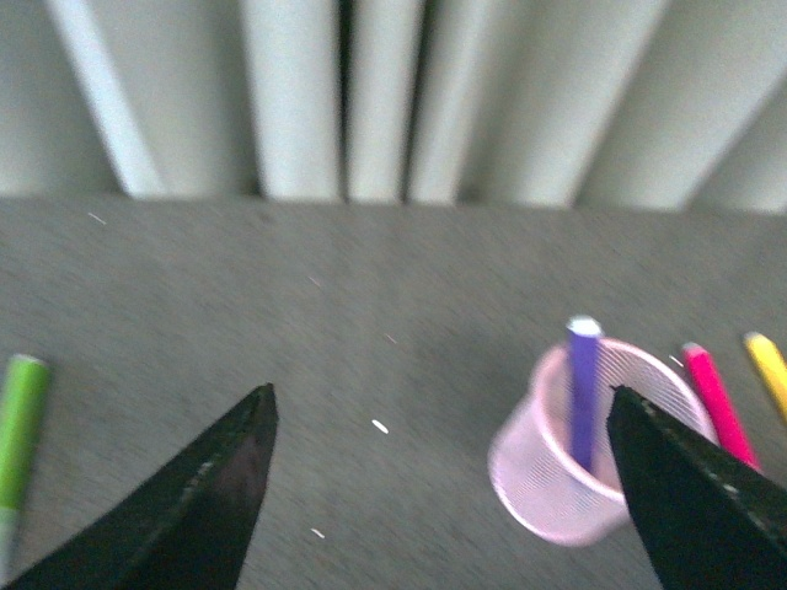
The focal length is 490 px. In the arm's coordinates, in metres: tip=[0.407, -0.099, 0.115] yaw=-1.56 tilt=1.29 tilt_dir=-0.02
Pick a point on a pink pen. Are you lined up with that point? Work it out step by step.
Pink pen: at (708, 384)
Going straight down, the gripper lands: below the picture
Gap right in the picture ≈ 0.271 m
Gap up in the picture ≈ 0.168 m
Picture right, in the arm's axes = (cos(yaw), sin(yaw)) = (cos(-1.56), sin(-1.56)) = (0.011, -1.000)
Picture up, in the arm's axes = (-sin(yaw), cos(yaw)) = (1.000, 0.011)
Move = gap right × picture right + gap up × picture up = 0.271 × (0.011, -1.000) + 0.168 × (1.000, 0.011) = (0.171, -0.269) m
Goal = tip + move = (0.407, -0.099) + (0.171, -0.269) = (0.578, -0.368) m
Length of the move = √(0.171² + (-0.269)²) = 0.319 m
Lined up (within 0.02 m)? 0.319 ≥ 0.02, so no
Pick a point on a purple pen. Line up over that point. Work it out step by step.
Purple pen: at (585, 332)
Going straight down, the gripper lands: below the picture
Gap right in the picture ≈ 0.102 m
Gap up in the picture ≈ 0.107 m
Picture right, in the arm's axes = (cos(yaw), sin(yaw)) = (cos(-1.56), sin(-1.56)) = (0.011, -1.000)
Picture up, in the arm's axes = (-sin(yaw), cos(yaw)) = (1.000, 0.011)
Move = gap right × picture right + gap up × picture up = 0.102 × (0.011, -1.000) + 0.107 × (1.000, 0.011) = (0.108, -0.101) m
Goal = tip + move = (0.407, -0.099) + (0.108, -0.101) = (0.515, -0.200) m
Length of the move = √(0.108² + (-0.101)²) = 0.148 m
Lined up already (within 0.02 m)? 0.148 ≥ 0.02, so no
